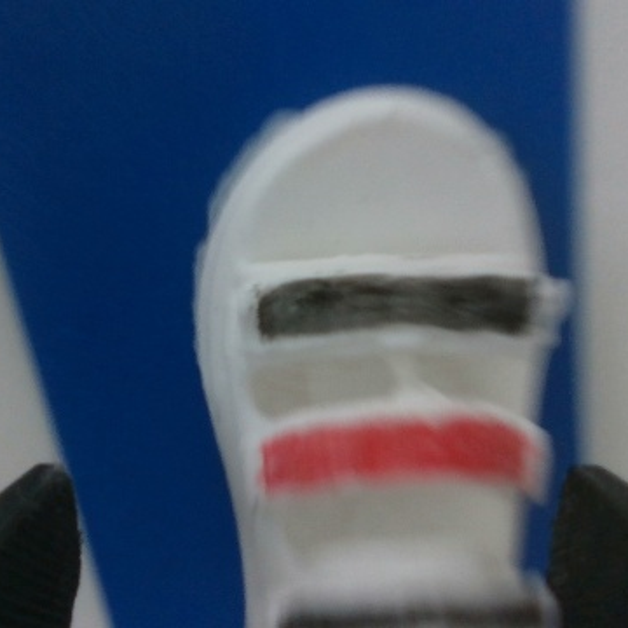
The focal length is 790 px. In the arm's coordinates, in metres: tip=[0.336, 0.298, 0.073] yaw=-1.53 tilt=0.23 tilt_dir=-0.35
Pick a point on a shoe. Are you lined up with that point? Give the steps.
Shoe: pixel (388, 351)
Where the gripper would land: (302, 477)
Error right in the image ≈ 0.018 m
Error up in the image ≈ 0.020 m
Image right, in the arm's axes = (cos(yaw), sin(yaw)) = (cos(-1.53), sin(-1.53)) = (0.041, -0.999)
Image up, in the arm's axes = (-sin(yaw), cos(yaw)) = (0.999, 0.041)
Move = error right × image right + error up × image up = 0.018 × (0.041, -0.999) + 0.020 × (0.999, 0.041) = (0.021, -0.017) m
New position = tip + move = (0.336, 0.298) + (0.021, -0.017) = (0.357, 0.281) m
Distance to move = √(0.021² + (-0.017)²) = 0.027 m
Lined up (within 0.02 m)? 0.027 ≥ 0.02, so no
